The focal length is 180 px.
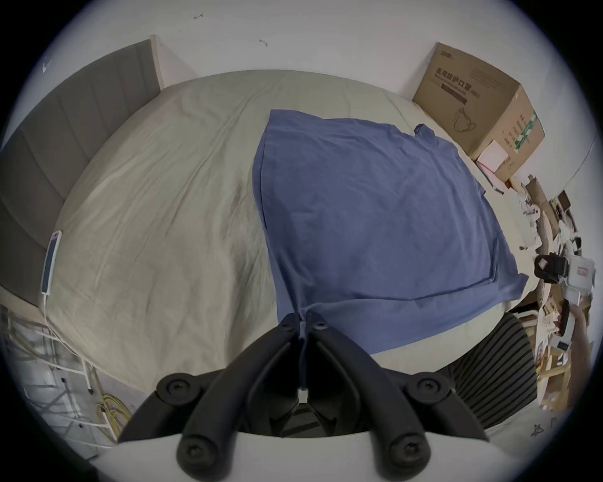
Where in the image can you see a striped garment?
[502,358]

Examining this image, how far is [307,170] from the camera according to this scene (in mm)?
257

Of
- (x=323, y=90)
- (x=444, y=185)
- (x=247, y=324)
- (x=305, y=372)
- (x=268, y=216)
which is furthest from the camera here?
(x=323, y=90)

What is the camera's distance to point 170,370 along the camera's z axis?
0.134 metres

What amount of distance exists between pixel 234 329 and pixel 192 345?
0.186 ft

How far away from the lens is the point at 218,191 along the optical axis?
231 millimetres

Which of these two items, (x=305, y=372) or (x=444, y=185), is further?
(x=444, y=185)

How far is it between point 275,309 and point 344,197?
16.0 centimetres

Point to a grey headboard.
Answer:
(65, 136)

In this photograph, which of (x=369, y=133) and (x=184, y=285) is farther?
(x=369, y=133)

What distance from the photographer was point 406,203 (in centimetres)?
24.3

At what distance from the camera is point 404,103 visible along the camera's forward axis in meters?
0.637

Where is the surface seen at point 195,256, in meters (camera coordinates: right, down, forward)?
(-0.129, 0.018, 0.193)

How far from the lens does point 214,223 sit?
0.212 metres

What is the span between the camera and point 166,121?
1.055ft

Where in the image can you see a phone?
(50, 258)

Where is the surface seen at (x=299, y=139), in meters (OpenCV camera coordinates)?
(-0.004, -0.190, 0.296)

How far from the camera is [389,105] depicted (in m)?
0.530

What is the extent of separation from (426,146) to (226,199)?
52.2cm

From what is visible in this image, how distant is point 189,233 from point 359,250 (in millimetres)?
210
